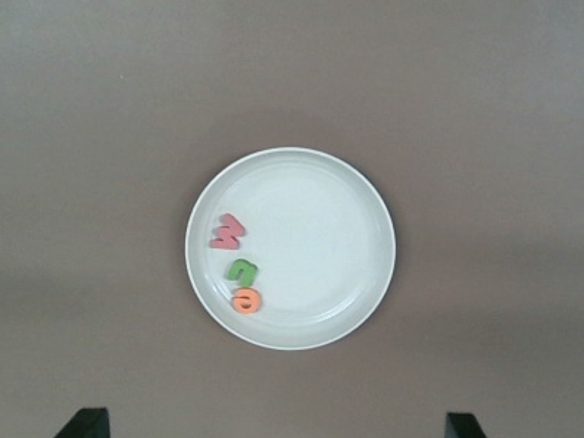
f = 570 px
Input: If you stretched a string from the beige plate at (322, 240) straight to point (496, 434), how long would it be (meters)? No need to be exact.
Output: 0.28 metres
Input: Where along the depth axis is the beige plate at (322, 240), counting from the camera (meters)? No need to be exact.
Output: Roughly 0.56 metres.
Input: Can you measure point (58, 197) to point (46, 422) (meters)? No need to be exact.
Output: Close to 0.24 metres.
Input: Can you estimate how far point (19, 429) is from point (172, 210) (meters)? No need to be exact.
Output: Best guess: 0.30 metres.
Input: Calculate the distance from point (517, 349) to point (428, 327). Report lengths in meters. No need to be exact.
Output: Roughly 0.10 metres.
